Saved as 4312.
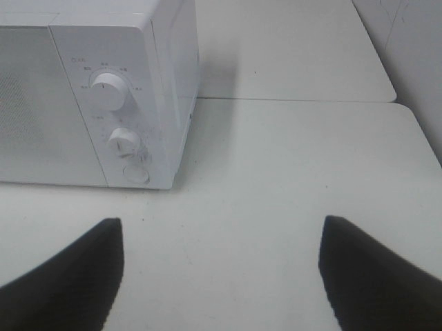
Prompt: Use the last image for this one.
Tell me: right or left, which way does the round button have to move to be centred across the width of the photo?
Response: Right

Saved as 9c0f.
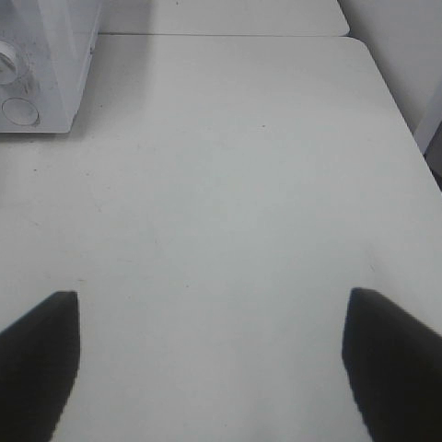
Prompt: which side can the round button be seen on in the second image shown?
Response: Left

